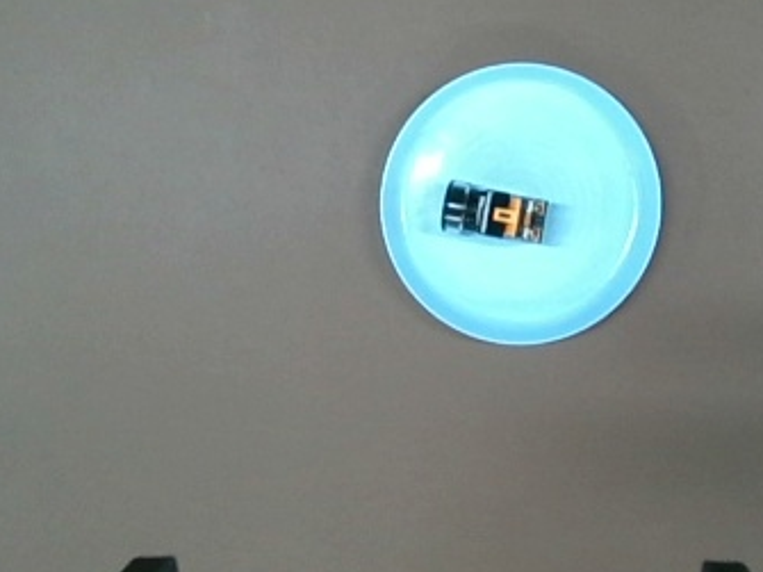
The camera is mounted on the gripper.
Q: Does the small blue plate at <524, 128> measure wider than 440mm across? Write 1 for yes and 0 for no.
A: 0
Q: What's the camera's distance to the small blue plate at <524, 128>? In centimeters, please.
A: Approx. 59.3cm
